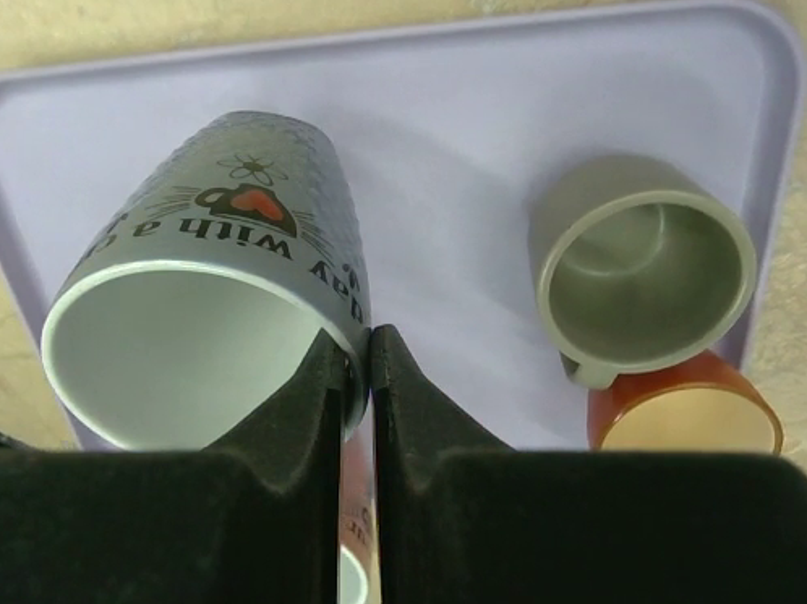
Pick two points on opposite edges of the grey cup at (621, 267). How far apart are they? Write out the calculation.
Actual size ~ 6.3 cm
Endpoints: (539, 306), (734, 214)
Size in pixels = sqrt((734 - 539)**2 + (306 - 214)**2) = 216 px
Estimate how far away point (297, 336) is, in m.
0.18
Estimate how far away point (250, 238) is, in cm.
12.3
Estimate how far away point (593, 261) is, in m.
0.25
